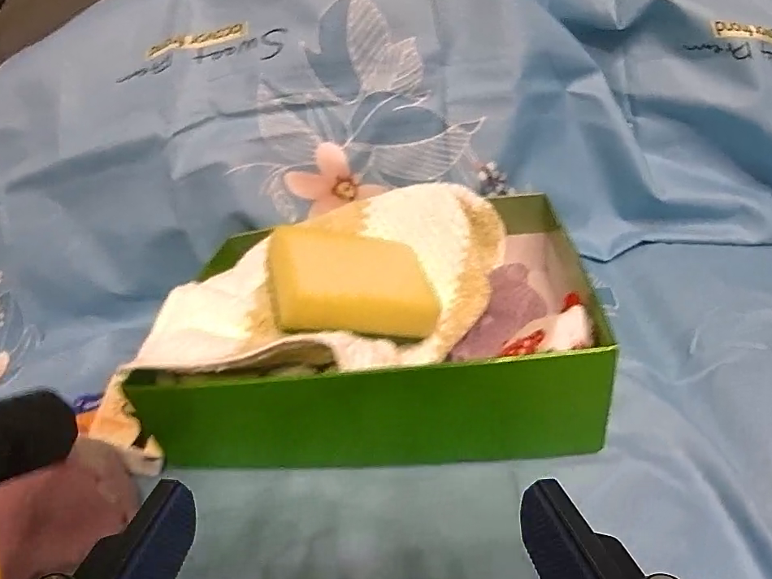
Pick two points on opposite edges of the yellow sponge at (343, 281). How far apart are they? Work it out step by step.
True span: about 9.3 cm
Edges: (268, 276), (430, 287)
Span in pixels = sqrt((430 - 268)^2 + (287 - 276)^2) = 162 px
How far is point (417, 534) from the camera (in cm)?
23.7
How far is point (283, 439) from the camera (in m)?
0.27
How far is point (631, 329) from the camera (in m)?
0.35
